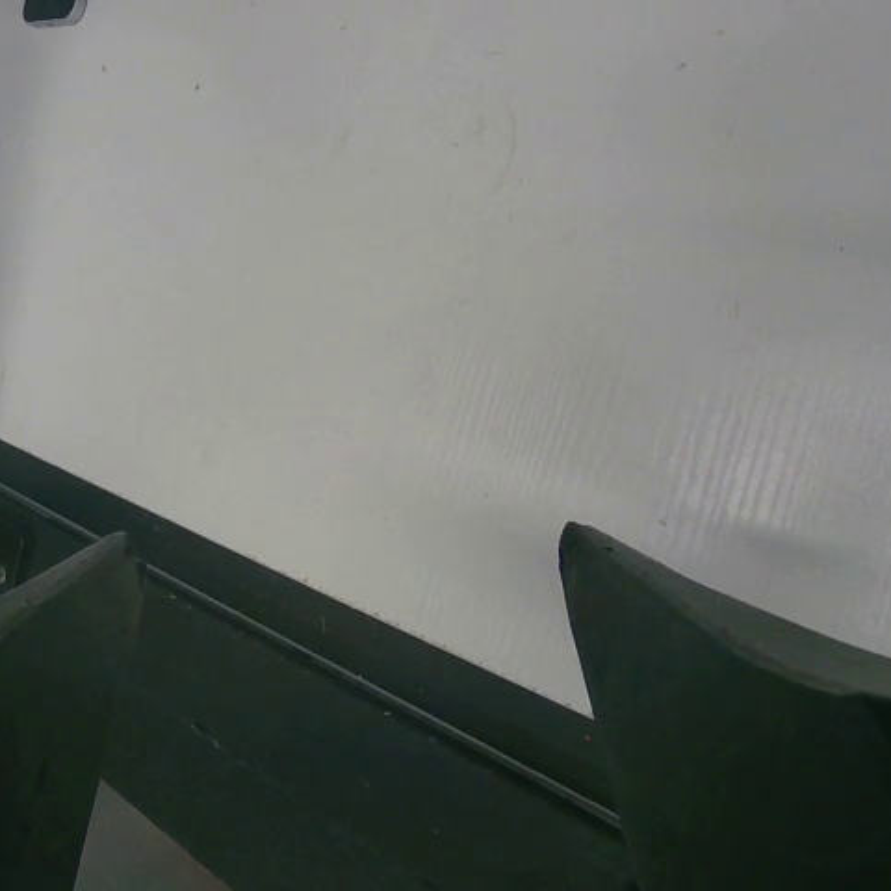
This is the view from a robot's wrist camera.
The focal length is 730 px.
[request] how far forward along the approach axis is the black strip at (516,723) relative to the finger tips
Reply in plain English.
[reply] The approach depth from the fingertips to the black strip at (516,723) is about 0.024m.
[request] how far is the black strip at (516,723) off the gripper centerline, left or right? Reply in plain English.
[reply] Measured sideways from the fingers, the position of the black strip at (516,723) is 0.068m right.
